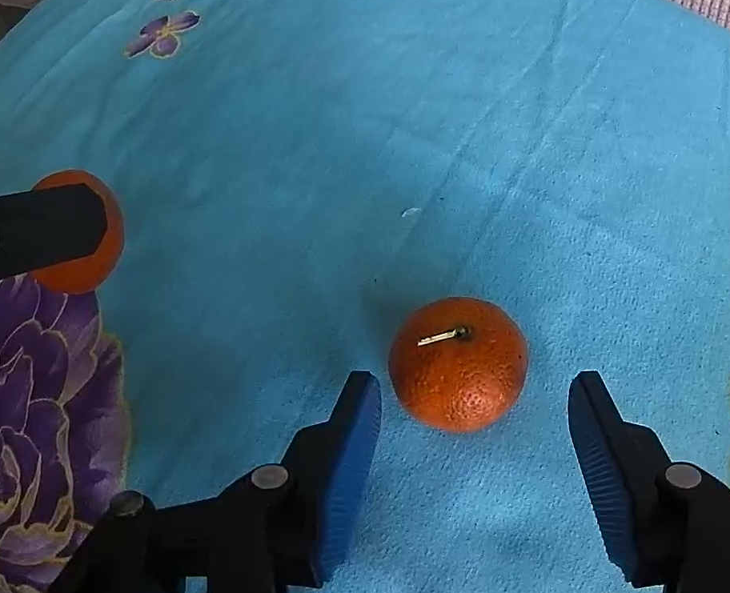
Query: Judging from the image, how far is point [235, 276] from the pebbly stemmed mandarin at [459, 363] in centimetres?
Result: about 8.4 cm
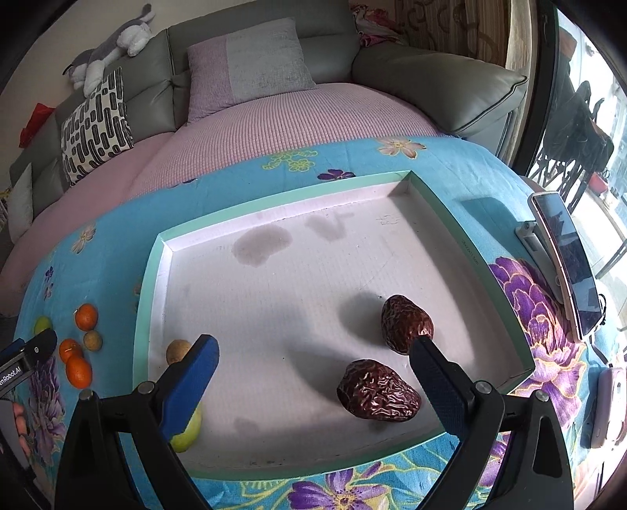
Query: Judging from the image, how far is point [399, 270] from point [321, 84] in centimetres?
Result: about 72.8 cm
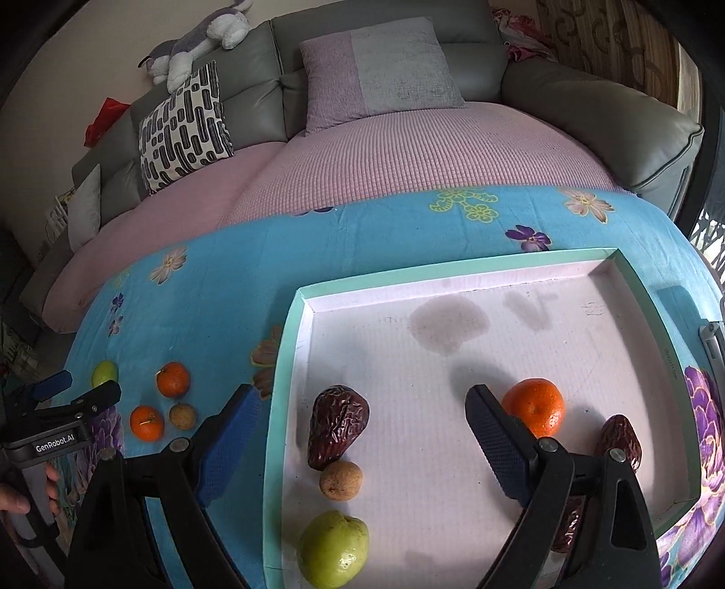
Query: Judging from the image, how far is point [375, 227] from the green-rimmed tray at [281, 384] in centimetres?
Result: about 19.2 cm
